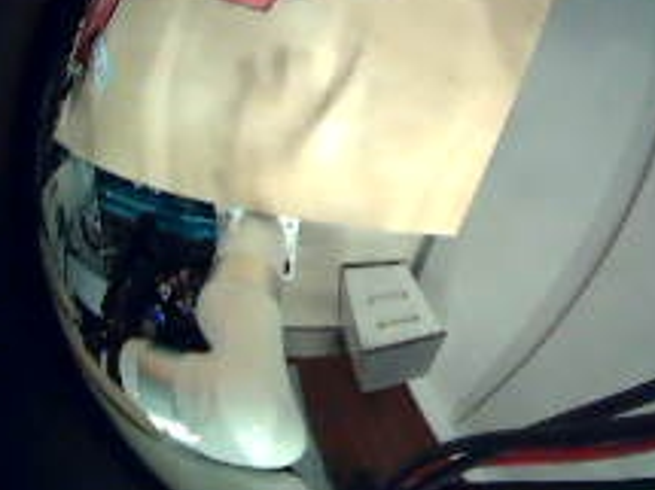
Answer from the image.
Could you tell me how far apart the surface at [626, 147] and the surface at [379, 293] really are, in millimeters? 1220 millimeters.
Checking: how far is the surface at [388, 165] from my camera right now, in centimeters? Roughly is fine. 31 centimeters.
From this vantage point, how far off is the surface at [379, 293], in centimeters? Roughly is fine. 121 centimeters.
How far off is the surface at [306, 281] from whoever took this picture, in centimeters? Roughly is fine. 148 centimeters.
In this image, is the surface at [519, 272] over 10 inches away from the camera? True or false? True.
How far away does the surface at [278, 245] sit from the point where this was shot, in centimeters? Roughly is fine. 35 centimeters.
